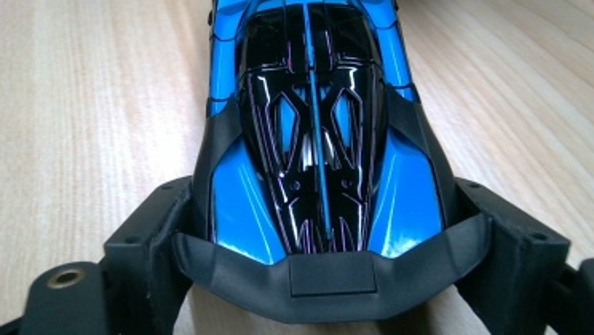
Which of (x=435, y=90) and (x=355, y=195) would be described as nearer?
(x=355, y=195)

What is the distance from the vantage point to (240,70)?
8.9cm

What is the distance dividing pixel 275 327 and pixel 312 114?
60 millimetres

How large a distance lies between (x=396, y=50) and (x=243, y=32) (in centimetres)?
4.1

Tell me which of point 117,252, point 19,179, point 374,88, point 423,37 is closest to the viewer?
point 117,252

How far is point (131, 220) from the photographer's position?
7.0cm

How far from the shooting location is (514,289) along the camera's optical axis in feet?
0.214

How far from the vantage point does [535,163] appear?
11.9 centimetres

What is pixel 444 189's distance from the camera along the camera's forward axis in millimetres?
79

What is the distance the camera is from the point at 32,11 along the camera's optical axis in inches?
6.33

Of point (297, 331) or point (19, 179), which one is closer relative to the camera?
point (297, 331)

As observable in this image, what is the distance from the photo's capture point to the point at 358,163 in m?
0.079

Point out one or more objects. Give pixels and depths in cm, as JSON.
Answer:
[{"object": "blue toy car", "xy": [318, 131], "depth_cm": 8.0}]

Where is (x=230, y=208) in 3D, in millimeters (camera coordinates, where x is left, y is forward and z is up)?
(15, 76, -9)

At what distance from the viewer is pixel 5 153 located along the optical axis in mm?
124

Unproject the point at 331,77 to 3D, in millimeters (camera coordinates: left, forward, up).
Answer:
(-8, 85, 22)

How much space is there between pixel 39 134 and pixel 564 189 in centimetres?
18.6

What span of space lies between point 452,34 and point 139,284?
150 millimetres
